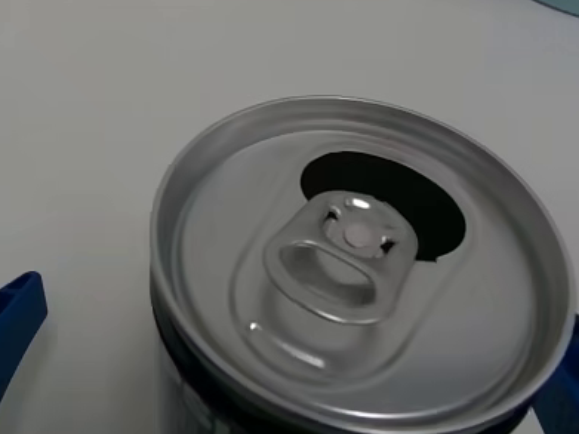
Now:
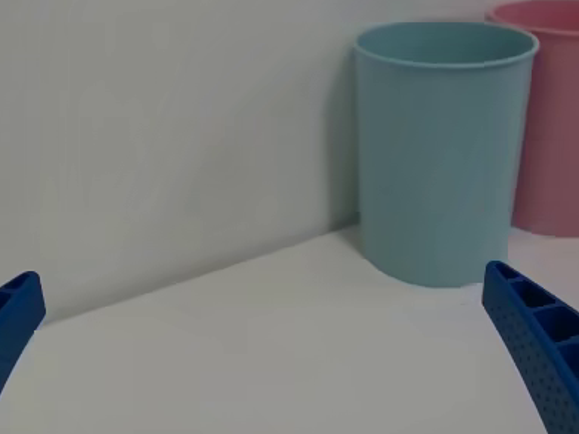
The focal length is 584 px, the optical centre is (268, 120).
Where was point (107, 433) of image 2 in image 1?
[57, 26]
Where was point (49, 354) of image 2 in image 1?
out of view
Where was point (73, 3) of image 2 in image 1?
out of view
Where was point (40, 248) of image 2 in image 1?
out of view
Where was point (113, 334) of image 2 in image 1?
out of view
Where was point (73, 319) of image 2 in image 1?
out of view
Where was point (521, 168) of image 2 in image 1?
out of view
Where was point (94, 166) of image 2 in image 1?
out of view
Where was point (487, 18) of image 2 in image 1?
out of view
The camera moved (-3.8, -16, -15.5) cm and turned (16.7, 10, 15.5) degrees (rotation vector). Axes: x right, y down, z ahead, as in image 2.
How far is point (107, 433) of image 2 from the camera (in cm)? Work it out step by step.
In image 1: (57, 26)
Lens distortion: small
Corrected for the turn = (57, 26) rotated by (-16.7, -10, -15.5) degrees = (-65, 276)
Disparity in x = -65 - 107 = -172 px
Pixels from centre = -65 - 268 = -333 px
Depth = (focal length * move right - pixels from centre * move ahead) / disparity = (584 * (-3.8) - (-333) * (-15.5)) / (-172) = (-2219.2 - 5161.5) / (-172) = -7380.7 / (-172) = 42.9 cm
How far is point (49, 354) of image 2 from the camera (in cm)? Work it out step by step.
In image 1: out of view, so can't triangulate
Depth: about 51.1 cm
